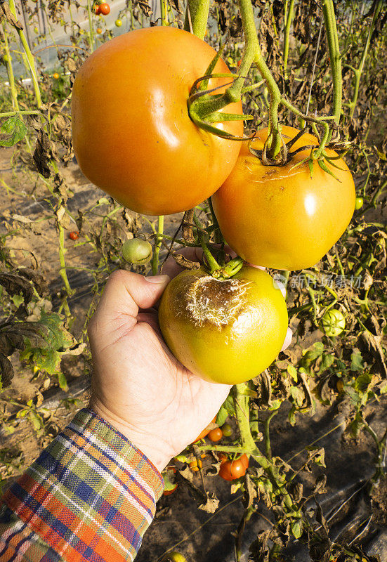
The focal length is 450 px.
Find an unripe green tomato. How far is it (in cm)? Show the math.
Location: (223, 323)
Opposite edges: (159, 313), (285, 333)
Apparent size = √((285 - 159)² + (333 - 313)²) = 128 px
Actual size ≈ 8.0 cm
Distance = focal length · actual size / apparent size = 450 · 8.0 / 128 = 28.1 cm
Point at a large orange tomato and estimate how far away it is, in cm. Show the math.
Location: (150, 122)
Opposite edges: (129, 32), (171, 212)
Apparent size = √((171 - 129)² + (212 - 32)²) = 185 px
Actual size ≈ 7.8 cm
Distance = focal length · actual size / apparent size = 450 · 7.8 / 185 = 19.0 cm
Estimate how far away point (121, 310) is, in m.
0.353
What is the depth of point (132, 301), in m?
0.359
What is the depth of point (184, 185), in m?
0.199
